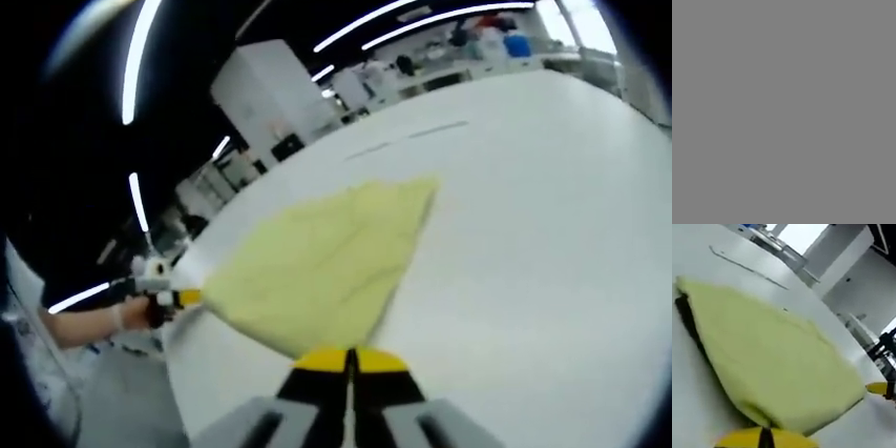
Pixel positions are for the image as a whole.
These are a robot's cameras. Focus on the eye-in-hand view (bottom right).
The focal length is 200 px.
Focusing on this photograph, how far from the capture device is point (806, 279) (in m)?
3.908

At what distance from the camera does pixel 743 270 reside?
44.6 cm

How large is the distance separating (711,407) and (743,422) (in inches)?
1.09

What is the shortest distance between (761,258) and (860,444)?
73.0 centimetres

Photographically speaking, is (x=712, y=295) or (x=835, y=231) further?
(x=835, y=231)

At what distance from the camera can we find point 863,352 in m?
0.815

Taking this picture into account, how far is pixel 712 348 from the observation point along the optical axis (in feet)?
0.499

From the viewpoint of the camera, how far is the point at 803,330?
1.191 ft

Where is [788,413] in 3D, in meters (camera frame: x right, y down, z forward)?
(0.005, 0.064, 0.153)

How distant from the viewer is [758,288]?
0.421 metres

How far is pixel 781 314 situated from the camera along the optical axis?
34.1cm

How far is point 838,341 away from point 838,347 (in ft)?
0.207

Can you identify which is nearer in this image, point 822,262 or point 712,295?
point 712,295

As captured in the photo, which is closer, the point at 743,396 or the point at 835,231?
the point at 743,396

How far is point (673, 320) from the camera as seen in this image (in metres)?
0.163

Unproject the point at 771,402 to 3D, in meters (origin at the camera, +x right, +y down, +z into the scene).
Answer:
(-0.010, 0.052, 0.147)

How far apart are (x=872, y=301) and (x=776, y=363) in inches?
212.60
